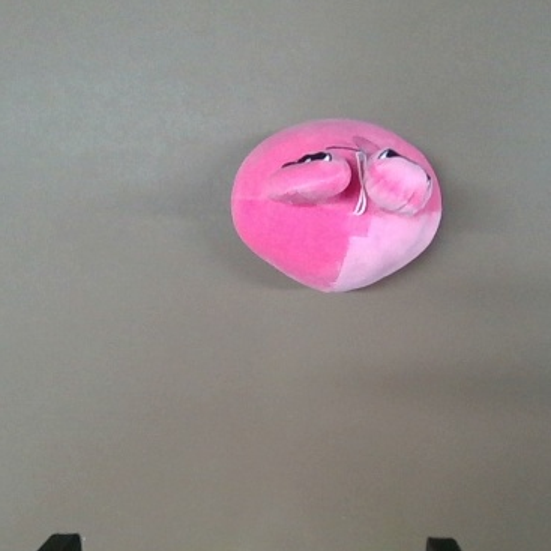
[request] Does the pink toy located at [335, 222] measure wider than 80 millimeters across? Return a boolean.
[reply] true
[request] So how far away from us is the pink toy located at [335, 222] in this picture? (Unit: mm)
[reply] 449 millimeters
